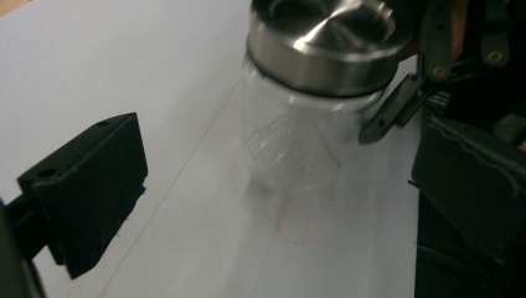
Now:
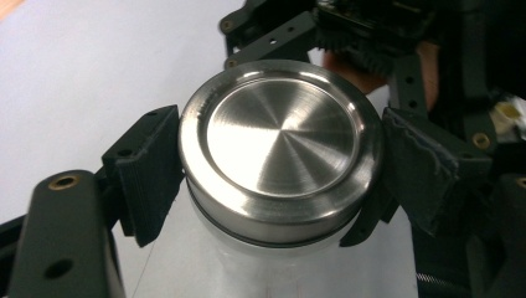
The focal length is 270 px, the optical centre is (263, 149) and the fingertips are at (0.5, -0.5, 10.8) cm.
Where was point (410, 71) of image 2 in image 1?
[441, 18]
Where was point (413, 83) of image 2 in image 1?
[442, 29]
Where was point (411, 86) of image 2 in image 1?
[440, 32]
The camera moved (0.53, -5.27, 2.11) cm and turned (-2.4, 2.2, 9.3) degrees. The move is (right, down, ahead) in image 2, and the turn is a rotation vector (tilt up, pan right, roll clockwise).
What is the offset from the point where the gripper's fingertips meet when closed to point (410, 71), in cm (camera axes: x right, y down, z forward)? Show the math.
Match in image 1: (441, 18)
Lens distortion: small
Corrected for the turn = (441, 18) rotated by (2.4, -2.2, -9.3) degrees = (406, -20)
Parallax in y = -20 − 71 = -91 px
Pixels from centre = -20 − 149 = -169 px
Depth = (focal length × move down − pixels from centre × move ahead) / parallax = (270 × (-5.27) − (-169) × 2.11) / (-91) = (-1422.9 − (-356.59)) / (-91) = -1066.31 / (-91) = 11.7 cm
Right of the camera = (x − centre x) × depth / focal length = (410 − 263) × 11.7 / 270 = 6.4 cm
Down from the camera = (y − centre y) × depth / focal length = (71 − 149) × 11.7 / 270 = -3.4 cm
Offset = (right, down, depth) − fingertips = (6.4, -3.4, 11.7) − (0.5, -0.5, 10.8) = (5.9, -2.9, 0.9) cm
Between the fingers? no
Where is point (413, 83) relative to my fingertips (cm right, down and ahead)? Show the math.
Match in image 1: (442, 29)
Lens distortion: small
Corrected for the turn = (442, 29) rotated by (2.4, -2.2, -9.3) degrees = (409, -9)
Parallax in y = -9 − 83 = -92 px
Pixels from centre = -9 − 149 = -158 px
Depth = (focal length × move down − pixels from centre × move ahead) / parallax = (270 × (-5.27) − (-158) × 2.11) / (-92) = (-1422.9 − (-333.38)) / (-92) = -1089.52 / (-92) = 11.8 cm
Right of the camera = (x − centre x) × depth / focal length = (413 − 263) × 11.8 / 270 = 6.6 cm
Down from the camera = (y − centre y) × depth / focal length = (83 − 149) × 11.8 / 270 = -2.9 cm
Offset = (right, down, depth) − fingertips = (6.6, -2.9, 11.8) − (0.5, -0.5, 10.8) = (6.1, -2.4, 1.0) cm
Between the fingers? no
